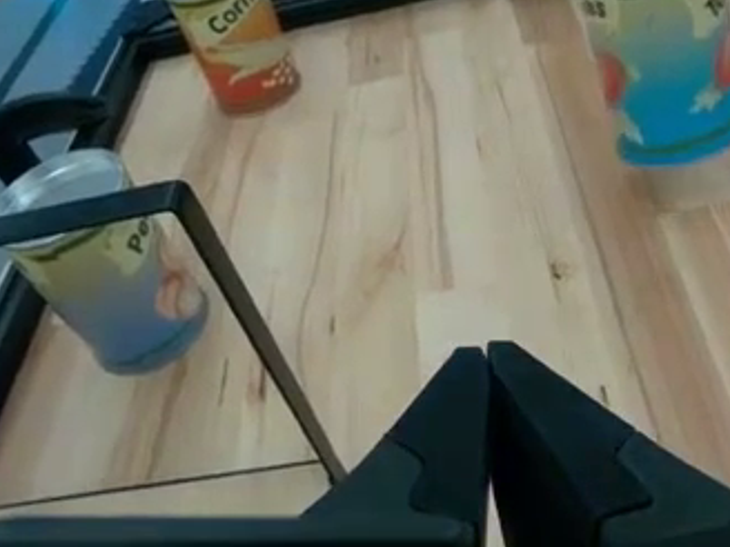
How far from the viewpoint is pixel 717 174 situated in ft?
1.255

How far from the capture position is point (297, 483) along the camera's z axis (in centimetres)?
27.4

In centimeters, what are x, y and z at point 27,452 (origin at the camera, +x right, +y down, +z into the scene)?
(-16.9, 9.0, 37.6)

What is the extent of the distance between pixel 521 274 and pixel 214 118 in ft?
0.950

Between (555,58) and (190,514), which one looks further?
(555,58)

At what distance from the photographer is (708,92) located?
0.323m

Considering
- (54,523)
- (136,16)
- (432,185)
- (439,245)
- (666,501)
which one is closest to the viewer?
(54,523)

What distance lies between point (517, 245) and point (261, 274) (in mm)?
147

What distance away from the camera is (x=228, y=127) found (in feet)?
1.768

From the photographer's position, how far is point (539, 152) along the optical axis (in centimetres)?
43.2

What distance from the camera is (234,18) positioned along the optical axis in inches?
19.28

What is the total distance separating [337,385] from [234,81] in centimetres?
26.6

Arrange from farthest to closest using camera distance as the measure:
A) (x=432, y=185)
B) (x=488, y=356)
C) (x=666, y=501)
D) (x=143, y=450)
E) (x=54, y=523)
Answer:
1. (x=432, y=185)
2. (x=143, y=450)
3. (x=488, y=356)
4. (x=666, y=501)
5. (x=54, y=523)

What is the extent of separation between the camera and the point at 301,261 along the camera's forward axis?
0.421 meters

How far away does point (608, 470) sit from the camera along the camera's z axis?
0.066m

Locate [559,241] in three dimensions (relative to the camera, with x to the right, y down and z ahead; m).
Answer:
(0.105, -0.017, 0.381)

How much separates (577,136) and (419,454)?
397 mm

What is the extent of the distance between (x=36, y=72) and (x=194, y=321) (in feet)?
8.420

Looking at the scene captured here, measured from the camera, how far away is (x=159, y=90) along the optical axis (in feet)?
1.971

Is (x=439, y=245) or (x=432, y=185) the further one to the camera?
(x=432, y=185)

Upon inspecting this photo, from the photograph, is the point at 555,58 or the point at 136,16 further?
the point at 136,16

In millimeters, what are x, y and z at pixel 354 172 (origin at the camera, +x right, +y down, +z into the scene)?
(-6, -65, 464)

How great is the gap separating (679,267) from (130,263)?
0.268 m
